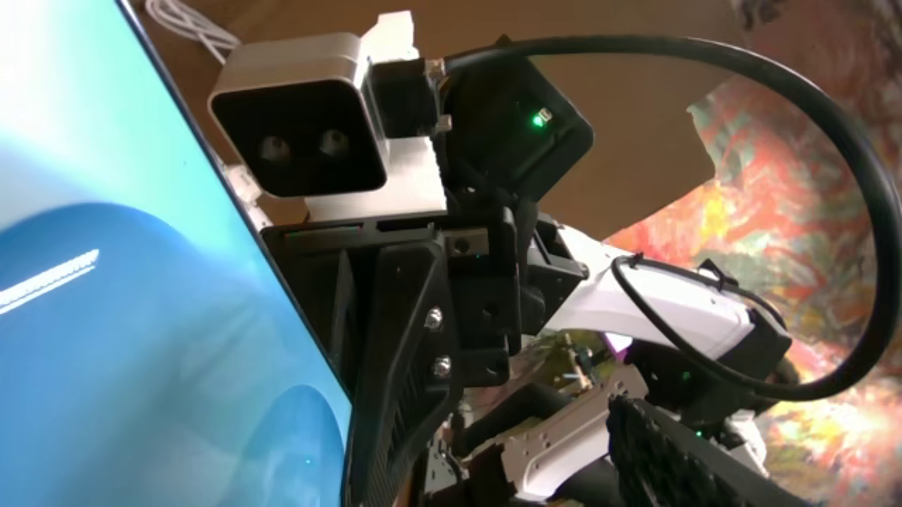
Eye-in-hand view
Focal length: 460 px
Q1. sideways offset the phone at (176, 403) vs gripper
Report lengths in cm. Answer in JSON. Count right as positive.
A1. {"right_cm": -3.4}

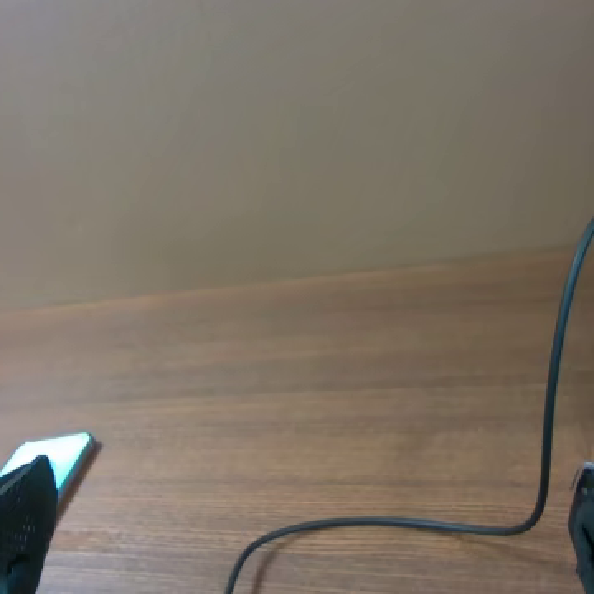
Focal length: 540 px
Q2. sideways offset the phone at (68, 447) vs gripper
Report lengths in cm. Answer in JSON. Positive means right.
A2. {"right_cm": -19.8}

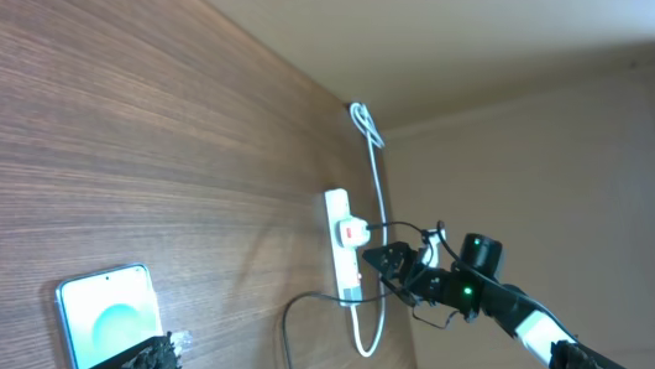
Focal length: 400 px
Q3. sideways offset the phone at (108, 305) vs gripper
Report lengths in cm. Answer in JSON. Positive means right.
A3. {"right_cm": -19.5}

